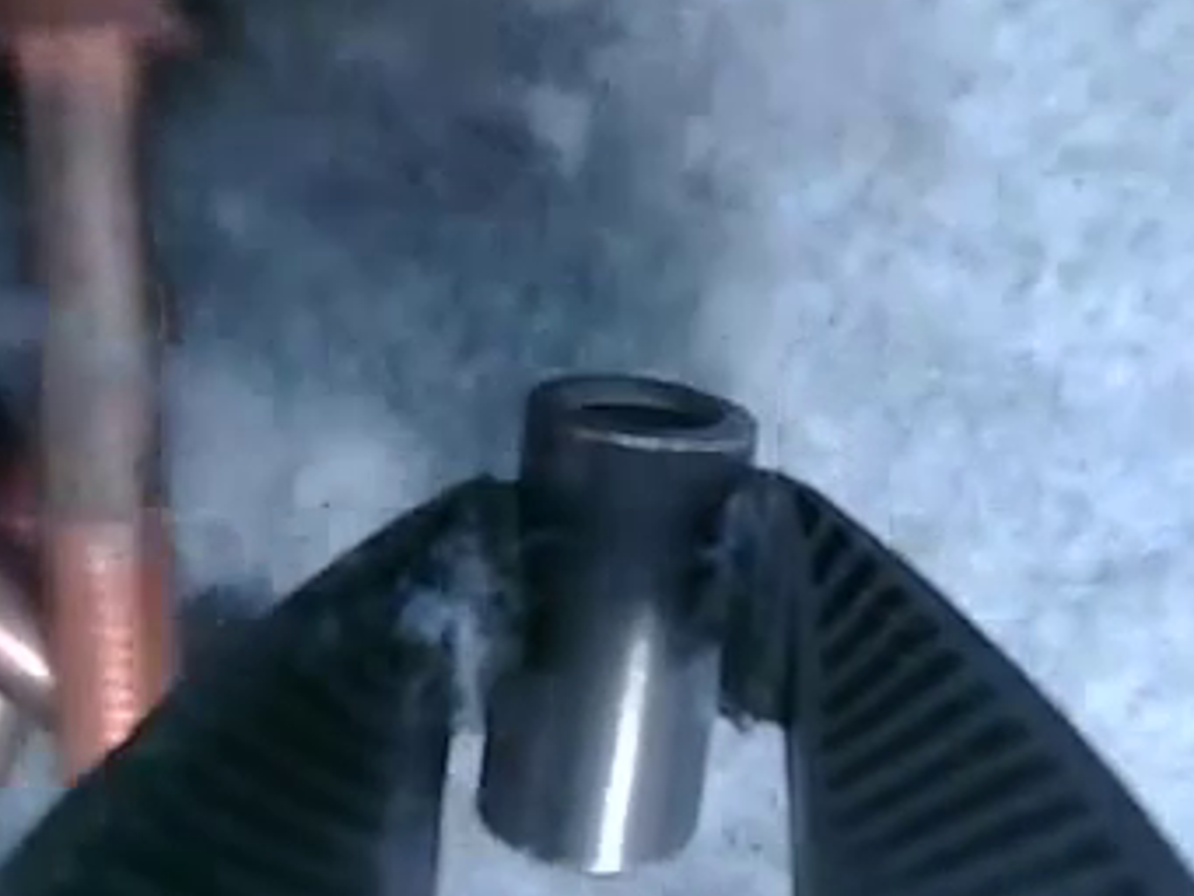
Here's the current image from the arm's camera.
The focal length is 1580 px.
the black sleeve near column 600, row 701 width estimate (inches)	0.6
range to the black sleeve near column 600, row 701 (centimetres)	11.5
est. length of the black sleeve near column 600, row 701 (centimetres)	3.6
